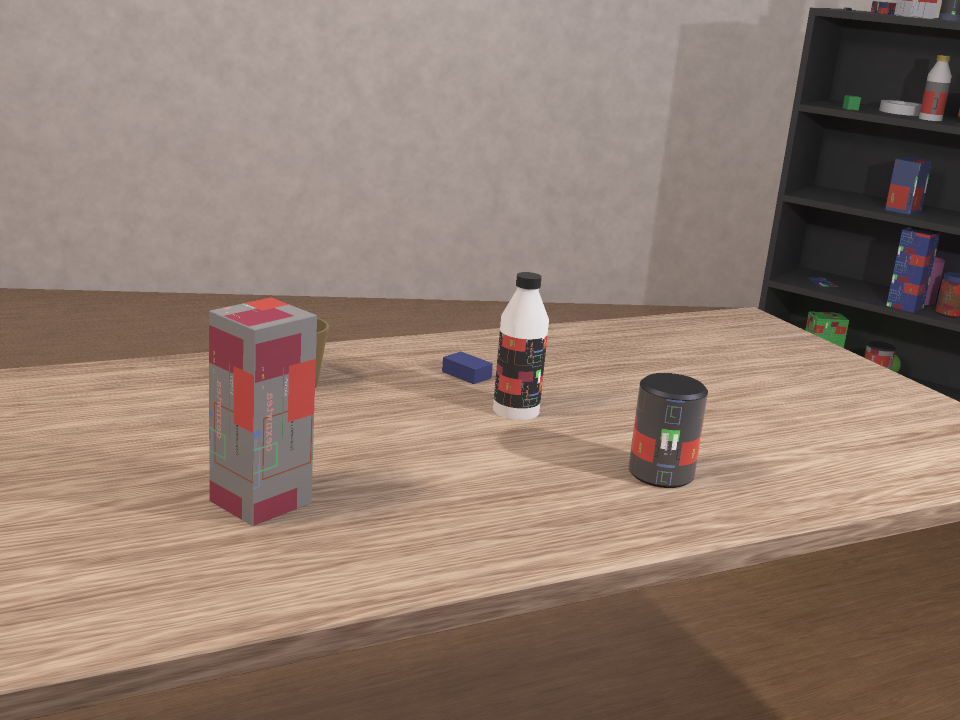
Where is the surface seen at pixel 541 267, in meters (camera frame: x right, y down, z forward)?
(0.237, -0.357, 4.333)

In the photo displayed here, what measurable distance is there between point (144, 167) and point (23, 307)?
25.10 inches

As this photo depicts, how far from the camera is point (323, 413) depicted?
134.8cm

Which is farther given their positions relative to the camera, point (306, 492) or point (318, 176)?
point (318, 176)

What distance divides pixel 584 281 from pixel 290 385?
133.40 inches

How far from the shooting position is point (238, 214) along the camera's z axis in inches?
160.21

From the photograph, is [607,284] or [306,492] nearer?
[306,492]

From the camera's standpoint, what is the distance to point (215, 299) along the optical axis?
161.13 inches

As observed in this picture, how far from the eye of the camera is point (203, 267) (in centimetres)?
411.6

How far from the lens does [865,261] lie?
3113 mm

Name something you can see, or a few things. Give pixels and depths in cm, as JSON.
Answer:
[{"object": "can", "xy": [667, 429], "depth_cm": 120.2}, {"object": "box", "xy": [261, 408], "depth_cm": 104.2}]

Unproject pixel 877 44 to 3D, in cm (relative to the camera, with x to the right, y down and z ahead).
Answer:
(104.8, -83.2, 296.0)

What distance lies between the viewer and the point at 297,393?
3.517 feet

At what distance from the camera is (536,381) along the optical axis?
1.368 meters

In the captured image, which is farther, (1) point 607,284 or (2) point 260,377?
(1) point 607,284

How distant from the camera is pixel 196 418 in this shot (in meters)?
1.305

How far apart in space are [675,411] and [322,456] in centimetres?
38.7

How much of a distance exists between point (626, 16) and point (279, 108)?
1.289 meters
